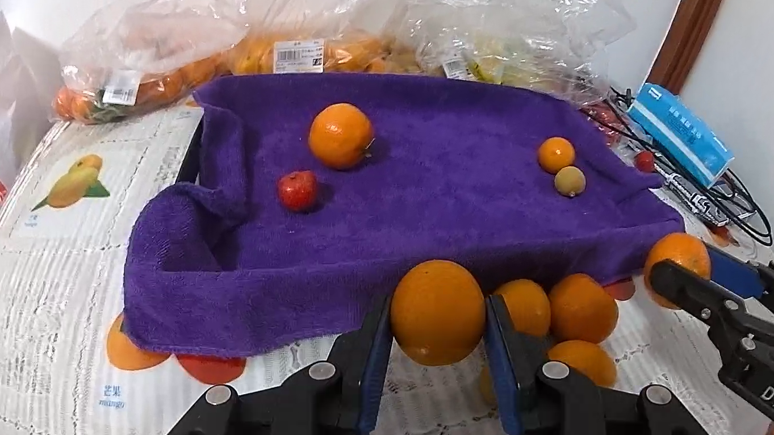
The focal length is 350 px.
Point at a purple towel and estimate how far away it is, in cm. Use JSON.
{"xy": [443, 220], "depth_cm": 21.5}
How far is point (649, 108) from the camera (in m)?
0.386
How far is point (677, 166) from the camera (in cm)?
36.2
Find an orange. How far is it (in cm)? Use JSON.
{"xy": [438, 303], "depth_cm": 10.4}
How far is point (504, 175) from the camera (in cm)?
26.9
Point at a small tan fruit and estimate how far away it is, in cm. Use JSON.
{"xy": [571, 179], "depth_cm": 25.6}
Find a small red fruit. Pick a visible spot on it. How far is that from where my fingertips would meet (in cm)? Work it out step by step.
Where the fingertips would meet: at (436, 306), depth ≈ 13.1 cm
Small red fruit: at (297, 191), depth ≈ 18.1 cm
Ahead = object depth - fingertip depth = 18.1 - 13.1 = 5.0 cm
Right of the fingertips ≈ -7.6 cm
Down from the fingertips ≈ -4.8 cm
Total distance = √(ahead² + right² + down²) = √(5.0² + (-7.6)² + (-4.8)²) = 10.3 cm
